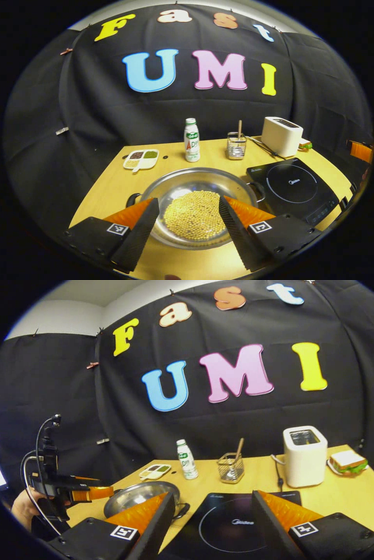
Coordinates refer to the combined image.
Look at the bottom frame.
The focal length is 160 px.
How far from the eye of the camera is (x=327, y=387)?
59.3cm

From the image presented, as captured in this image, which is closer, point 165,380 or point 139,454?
point 165,380

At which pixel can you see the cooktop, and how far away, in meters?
[230, 532], 0.249 meters

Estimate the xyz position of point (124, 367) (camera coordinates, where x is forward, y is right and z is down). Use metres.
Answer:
(1.060, -0.484, -0.442)

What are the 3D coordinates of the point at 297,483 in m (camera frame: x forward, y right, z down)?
(0.364, 0.338, 0.229)

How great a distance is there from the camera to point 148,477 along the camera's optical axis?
75.1 cm

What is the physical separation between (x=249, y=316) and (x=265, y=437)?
2.718ft

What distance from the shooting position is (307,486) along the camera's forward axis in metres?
0.352

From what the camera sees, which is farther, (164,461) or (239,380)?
(164,461)

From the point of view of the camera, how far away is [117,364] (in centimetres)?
108.2

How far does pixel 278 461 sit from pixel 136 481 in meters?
0.720

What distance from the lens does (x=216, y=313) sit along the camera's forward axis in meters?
0.751

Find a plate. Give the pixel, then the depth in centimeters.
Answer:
[336, 469], 32.8 centimeters

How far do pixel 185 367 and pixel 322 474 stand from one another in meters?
0.915

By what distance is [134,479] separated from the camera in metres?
0.777

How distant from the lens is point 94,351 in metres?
1.171

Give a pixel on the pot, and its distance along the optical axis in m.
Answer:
[132, 498], 0.507 m

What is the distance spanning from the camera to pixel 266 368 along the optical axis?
0.724 metres

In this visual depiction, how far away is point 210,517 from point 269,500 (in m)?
0.298

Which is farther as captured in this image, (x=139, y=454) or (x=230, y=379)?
(x=139, y=454)
